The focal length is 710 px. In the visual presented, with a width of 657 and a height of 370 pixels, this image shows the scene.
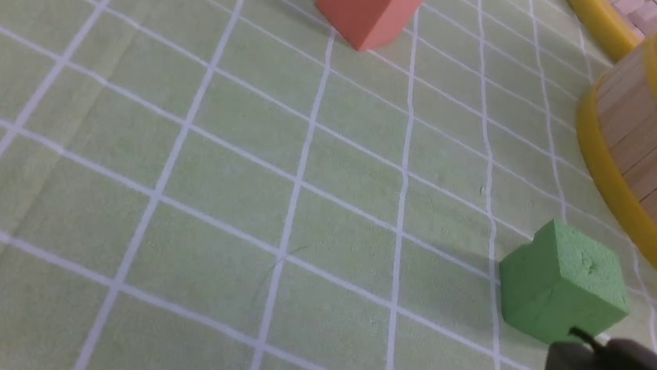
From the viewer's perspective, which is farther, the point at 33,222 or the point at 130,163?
the point at 130,163

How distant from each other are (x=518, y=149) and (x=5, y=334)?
0.282m

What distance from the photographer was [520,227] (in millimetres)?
338

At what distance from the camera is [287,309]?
0.234m

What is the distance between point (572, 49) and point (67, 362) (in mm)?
431

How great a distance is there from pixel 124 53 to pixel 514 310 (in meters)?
0.183

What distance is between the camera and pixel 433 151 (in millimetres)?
340

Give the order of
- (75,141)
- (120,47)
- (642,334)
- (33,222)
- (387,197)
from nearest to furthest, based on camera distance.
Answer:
(33,222) → (75,141) → (120,47) → (387,197) → (642,334)

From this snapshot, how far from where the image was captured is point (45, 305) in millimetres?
192

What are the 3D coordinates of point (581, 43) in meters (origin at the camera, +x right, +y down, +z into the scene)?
(0.185, -0.103, 0.531)

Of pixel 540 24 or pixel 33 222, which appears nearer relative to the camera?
pixel 33 222

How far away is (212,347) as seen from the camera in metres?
0.210

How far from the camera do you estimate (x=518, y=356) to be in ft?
0.919

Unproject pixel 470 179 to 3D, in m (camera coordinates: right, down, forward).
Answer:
(0.068, -0.003, 0.341)

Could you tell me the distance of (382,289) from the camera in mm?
263

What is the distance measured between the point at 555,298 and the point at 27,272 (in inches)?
7.52

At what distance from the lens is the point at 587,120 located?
0.431 m

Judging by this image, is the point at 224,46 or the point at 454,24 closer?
the point at 224,46

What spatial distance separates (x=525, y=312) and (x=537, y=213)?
8.3cm

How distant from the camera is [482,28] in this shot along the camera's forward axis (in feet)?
1.501

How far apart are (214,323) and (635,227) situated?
0.263m

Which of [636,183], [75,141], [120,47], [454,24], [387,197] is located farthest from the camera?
[454,24]

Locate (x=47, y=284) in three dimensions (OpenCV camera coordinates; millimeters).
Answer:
(-78, 28, 196)
